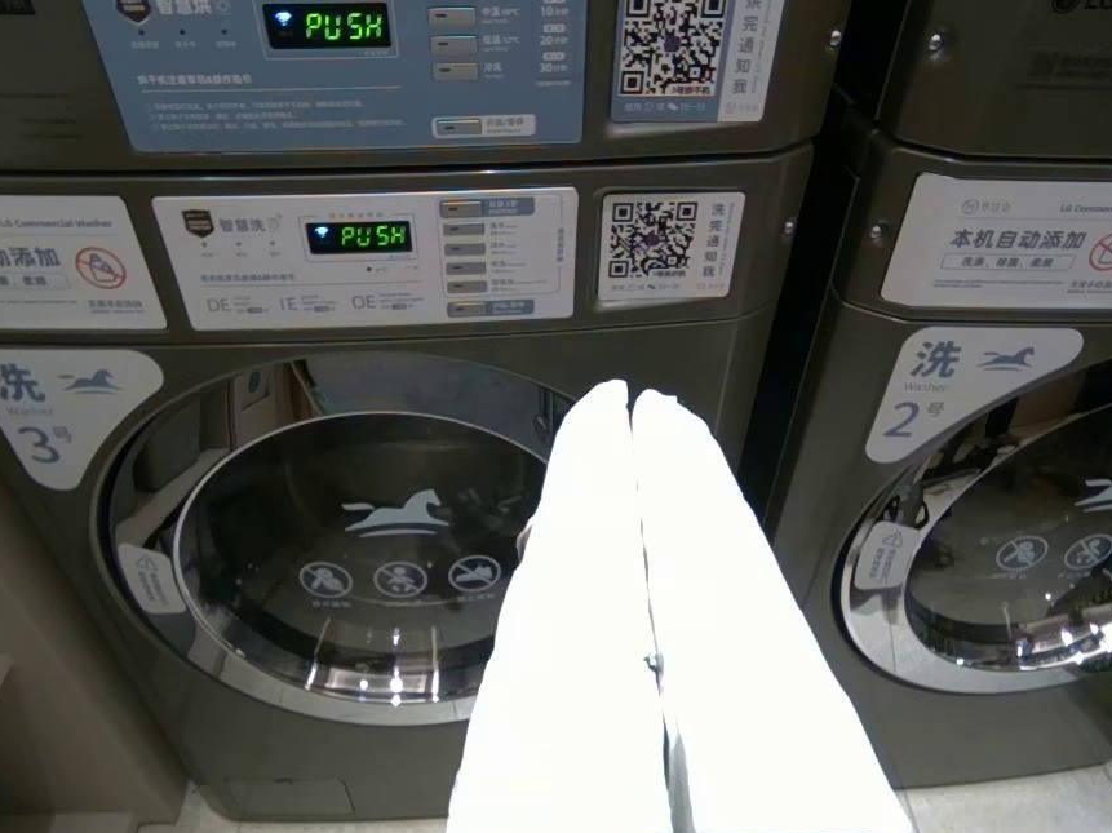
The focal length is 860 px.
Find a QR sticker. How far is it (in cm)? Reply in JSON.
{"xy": [669, 72], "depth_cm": 52.7}
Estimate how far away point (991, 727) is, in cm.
115.9
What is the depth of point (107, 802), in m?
1.171
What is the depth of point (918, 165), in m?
0.593
